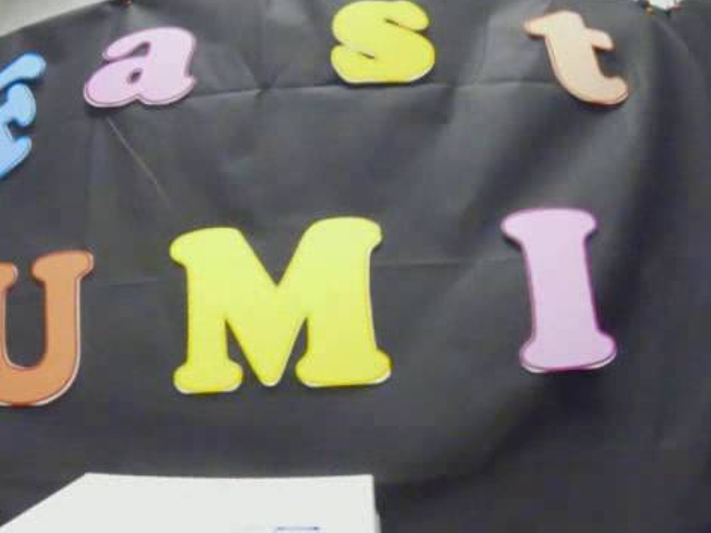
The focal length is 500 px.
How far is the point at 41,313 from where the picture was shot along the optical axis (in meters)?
0.716

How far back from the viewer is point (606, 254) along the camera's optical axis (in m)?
0.759

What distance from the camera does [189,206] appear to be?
0.795 m

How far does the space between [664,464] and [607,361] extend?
0.833ft

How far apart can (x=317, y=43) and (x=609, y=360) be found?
2.739 feet

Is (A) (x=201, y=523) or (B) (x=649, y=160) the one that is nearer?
(A) (x=201, y=523)

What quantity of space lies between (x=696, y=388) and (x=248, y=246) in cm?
84.5

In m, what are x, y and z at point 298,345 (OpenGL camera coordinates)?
(-0.093, -0.143, -0.768)

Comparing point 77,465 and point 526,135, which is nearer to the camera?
point 77,465

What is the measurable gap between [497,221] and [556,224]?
0.104m

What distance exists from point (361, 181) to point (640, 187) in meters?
0.506

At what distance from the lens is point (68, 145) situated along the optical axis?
0.764 m

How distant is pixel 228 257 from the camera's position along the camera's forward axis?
78.9 centimetres

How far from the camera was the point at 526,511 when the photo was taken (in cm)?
68.4

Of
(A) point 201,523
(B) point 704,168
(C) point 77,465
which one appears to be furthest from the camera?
(B) point 704,168

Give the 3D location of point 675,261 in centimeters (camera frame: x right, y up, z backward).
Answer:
(57.9, 4.8, -74.9)

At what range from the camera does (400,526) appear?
2.247 feet

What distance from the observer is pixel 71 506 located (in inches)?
17.49

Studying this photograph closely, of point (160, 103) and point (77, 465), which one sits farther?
point (160, 103)

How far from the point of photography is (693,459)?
2.198ft

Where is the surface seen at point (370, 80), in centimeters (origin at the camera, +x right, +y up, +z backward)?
(3.1, 39.4, -83.5)

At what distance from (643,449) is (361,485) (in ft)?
1.751

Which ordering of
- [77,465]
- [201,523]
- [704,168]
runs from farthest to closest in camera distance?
[704,168]
[77,465]
[201,523]
